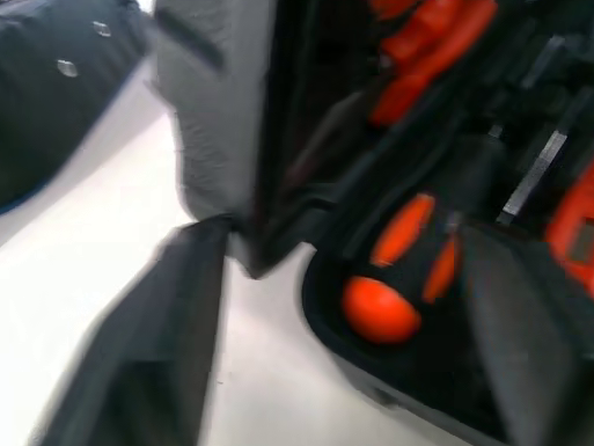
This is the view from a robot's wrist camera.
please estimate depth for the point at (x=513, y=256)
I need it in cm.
7.9cm.
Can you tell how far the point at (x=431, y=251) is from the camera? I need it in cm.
13.2cm.
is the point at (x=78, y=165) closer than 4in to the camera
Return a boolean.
False
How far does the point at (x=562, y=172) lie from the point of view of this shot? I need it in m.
0.144m.
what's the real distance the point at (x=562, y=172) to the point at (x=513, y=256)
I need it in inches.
3.3in.
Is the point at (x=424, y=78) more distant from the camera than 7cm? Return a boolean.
True
